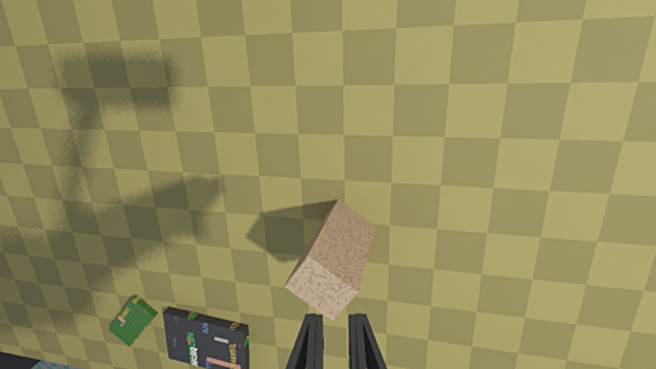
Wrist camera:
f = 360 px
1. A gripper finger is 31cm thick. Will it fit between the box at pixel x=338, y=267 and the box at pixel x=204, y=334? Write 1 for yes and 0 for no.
0
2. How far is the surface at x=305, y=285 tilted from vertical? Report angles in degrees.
roughly 90 deg
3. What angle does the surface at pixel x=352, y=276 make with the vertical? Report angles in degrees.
roughly 0 deg
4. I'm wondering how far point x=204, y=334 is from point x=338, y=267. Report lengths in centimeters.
roughly 25cm
